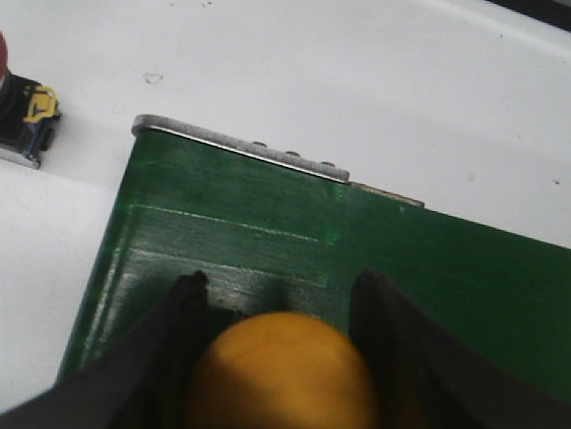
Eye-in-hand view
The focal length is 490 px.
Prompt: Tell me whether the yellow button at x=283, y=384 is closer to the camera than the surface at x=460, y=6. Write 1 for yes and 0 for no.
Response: 1

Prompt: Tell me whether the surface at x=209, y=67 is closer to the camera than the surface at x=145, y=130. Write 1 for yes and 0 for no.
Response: 0

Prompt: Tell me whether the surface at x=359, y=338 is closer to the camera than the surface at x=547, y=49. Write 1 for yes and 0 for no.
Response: 1

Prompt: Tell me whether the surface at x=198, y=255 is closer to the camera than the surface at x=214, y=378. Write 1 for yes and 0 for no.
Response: 0

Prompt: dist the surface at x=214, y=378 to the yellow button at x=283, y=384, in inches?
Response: Around 0.6 inches.

